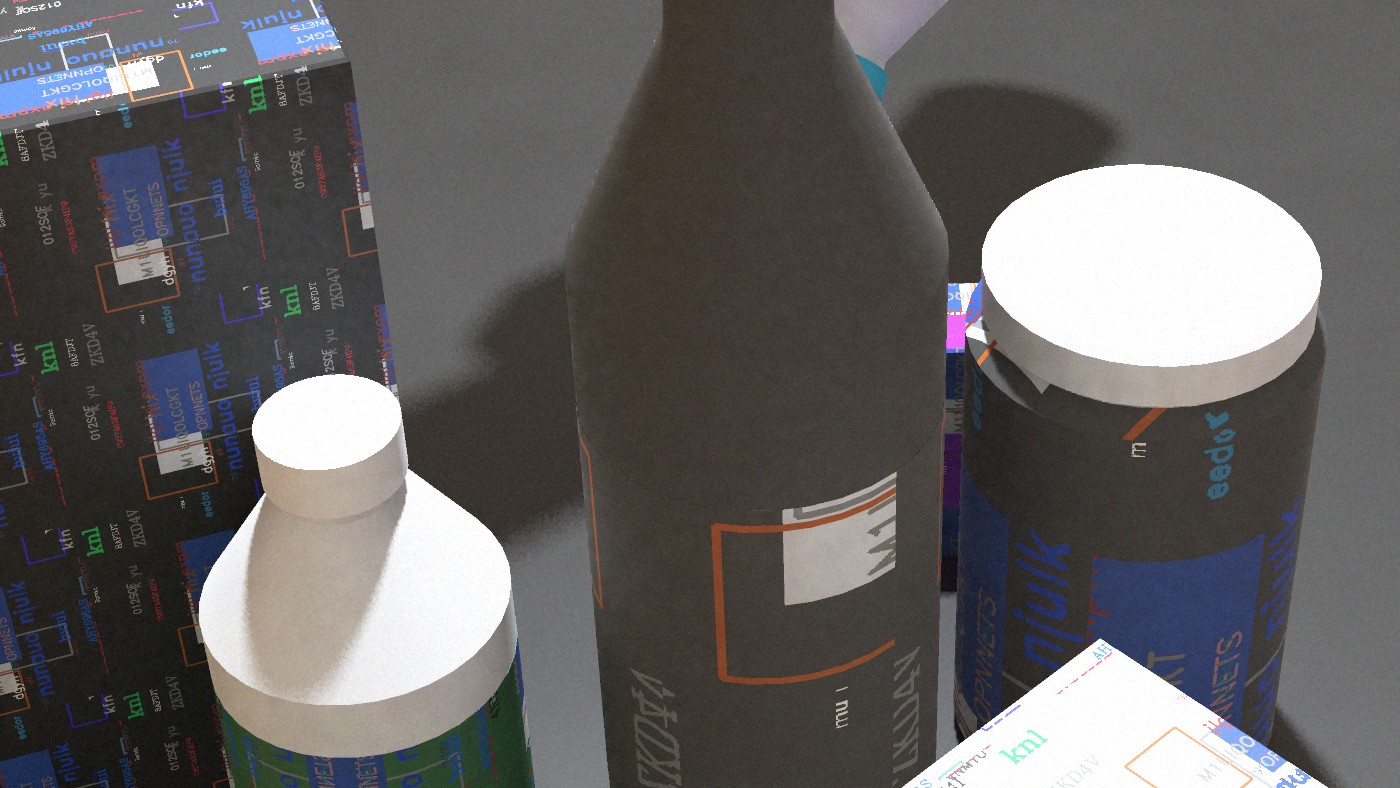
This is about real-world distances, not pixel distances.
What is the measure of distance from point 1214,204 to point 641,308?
163mm

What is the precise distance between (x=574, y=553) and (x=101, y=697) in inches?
6.11

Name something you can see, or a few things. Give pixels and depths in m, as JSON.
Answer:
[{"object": "jar", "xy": [1136, 438], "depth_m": 0.562}]

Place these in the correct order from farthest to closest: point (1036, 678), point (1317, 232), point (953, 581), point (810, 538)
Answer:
point (1317, 232) > point (953, 581) > point (1036, 678) > point (810, 538)

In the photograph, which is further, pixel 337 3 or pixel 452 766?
pixel 337 3

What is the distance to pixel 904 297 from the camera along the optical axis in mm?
499

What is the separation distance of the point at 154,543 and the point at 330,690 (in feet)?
0.268

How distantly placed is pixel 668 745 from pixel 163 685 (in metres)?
0.132

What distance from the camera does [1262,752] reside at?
0.503 m

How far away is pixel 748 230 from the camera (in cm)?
48.3

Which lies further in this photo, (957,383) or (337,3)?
(337,3)

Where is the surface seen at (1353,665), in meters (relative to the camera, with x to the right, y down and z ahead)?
(0.169, 0.070, 0.683)

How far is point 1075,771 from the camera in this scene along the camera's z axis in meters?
0.501

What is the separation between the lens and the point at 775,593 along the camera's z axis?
20.75 inches

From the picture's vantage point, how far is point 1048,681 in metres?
0.519

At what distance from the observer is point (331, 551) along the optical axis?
53.1 centimetres

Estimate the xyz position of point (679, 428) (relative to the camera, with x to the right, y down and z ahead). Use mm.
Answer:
(-4, 7, 504)

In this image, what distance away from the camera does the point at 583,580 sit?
71.9 cm
